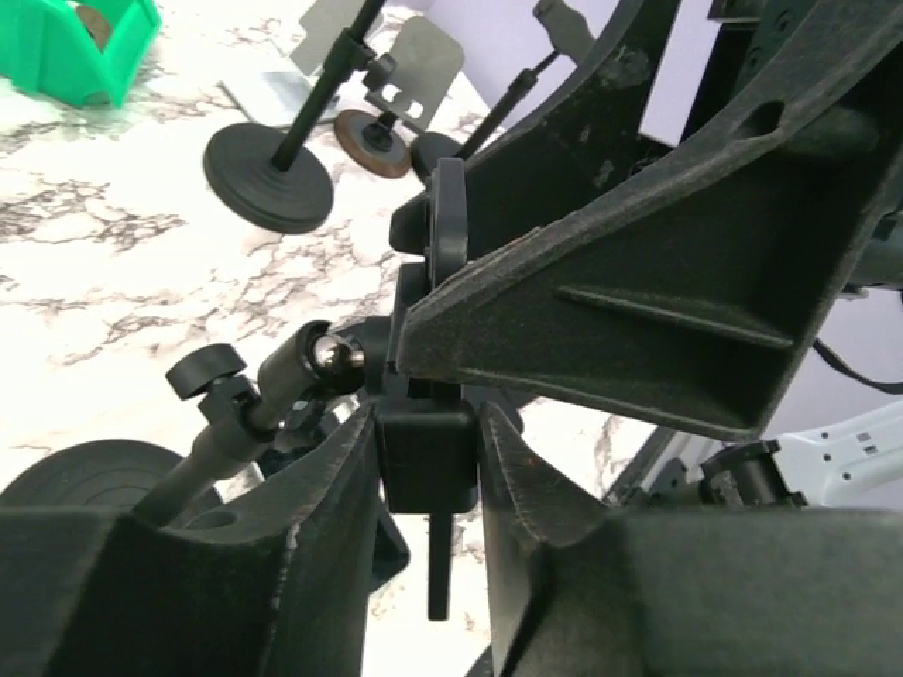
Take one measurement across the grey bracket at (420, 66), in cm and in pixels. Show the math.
True span ≈ 9.0 cm
Opposite edges: (394, 113), (441, 31)
Span in pixels = √((441 - 394)² + (113 - 31)²) = 95 px
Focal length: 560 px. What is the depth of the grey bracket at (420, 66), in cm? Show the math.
Depth = focal length × true span / span in pixels = 560 × 9.0 / 95 = 53.1 cm
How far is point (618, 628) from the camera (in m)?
0.03
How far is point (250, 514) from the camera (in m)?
0.08
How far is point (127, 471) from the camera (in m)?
0.29
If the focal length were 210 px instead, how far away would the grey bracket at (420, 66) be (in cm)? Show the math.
Depth = focal length × true span / span in pixels = 210 × 9.0 / 95 = 19.9 cm
